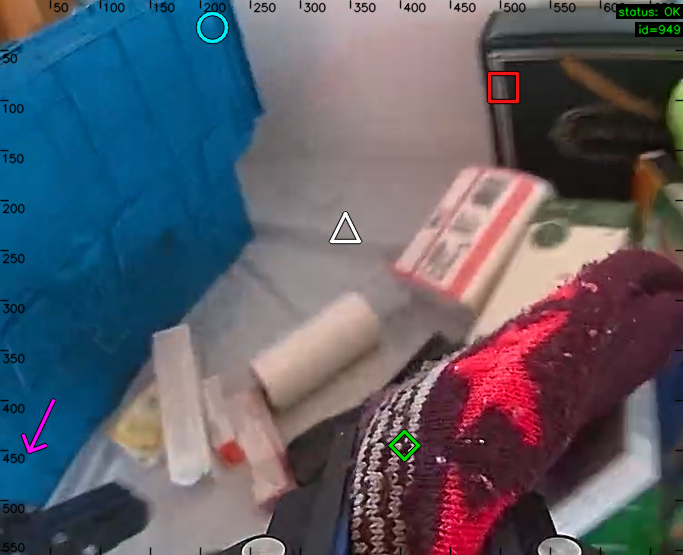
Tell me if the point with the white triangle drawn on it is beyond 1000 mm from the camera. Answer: Nope
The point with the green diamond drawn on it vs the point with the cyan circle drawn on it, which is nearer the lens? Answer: The point with the green diamond drawn on it is nearer.
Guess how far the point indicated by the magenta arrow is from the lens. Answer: Maybe 370 mm.
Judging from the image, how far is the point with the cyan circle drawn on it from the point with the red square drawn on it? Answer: Looks like 260 mm.
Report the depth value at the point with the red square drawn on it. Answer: 448 mm from the camera.
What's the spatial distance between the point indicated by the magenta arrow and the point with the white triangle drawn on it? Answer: About 380 mm.
